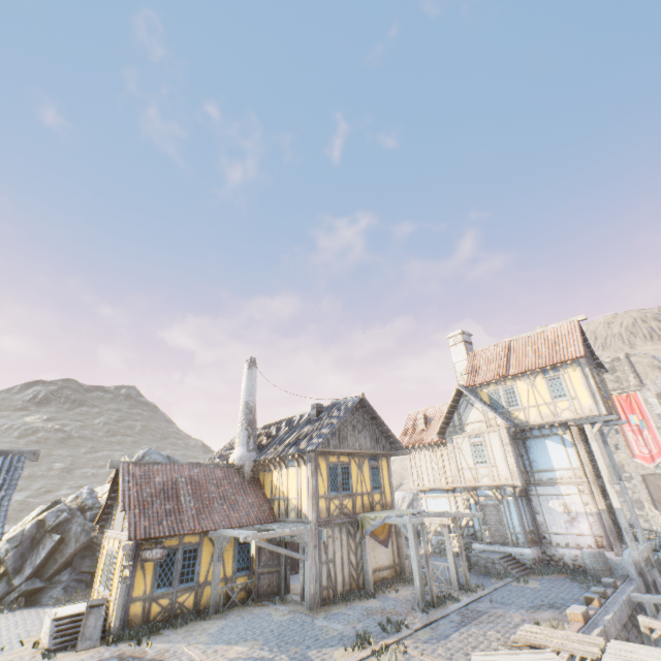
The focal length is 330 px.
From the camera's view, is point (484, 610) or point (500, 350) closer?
point (484, 610)

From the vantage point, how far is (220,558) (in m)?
14.0

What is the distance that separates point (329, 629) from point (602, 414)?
626 inches

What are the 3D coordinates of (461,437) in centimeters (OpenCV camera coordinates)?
(839, 687, 2123)

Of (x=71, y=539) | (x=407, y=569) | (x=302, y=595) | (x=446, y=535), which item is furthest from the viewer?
(x=71, y=539)

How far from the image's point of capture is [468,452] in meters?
20.6

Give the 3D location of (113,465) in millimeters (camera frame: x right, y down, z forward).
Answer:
(-9549, 5920, 14516)

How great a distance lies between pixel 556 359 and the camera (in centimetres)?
1842

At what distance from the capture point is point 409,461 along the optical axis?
997 inches

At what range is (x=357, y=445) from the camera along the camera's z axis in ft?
57.4

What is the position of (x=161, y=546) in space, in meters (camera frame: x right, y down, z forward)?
(-6.42, 8.22, 12.56)

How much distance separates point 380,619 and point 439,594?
3564mm

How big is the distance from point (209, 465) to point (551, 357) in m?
19.7

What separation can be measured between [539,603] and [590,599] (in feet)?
5.57

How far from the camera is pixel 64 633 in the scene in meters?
11.0

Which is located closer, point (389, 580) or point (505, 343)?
point (389, 580)

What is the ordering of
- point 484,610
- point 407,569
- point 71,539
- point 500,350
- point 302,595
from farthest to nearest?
point 500,350
point 71,539
point 407,569
point 302,595
point 484,610

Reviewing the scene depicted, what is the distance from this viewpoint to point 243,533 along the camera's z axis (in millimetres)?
12836

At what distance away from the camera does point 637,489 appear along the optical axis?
1554 inches

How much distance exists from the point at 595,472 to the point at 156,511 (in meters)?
22.2

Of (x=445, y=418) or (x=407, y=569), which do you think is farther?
(x=445, y=418)

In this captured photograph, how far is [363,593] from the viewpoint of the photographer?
1435cm

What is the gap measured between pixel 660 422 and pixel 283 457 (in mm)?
48607
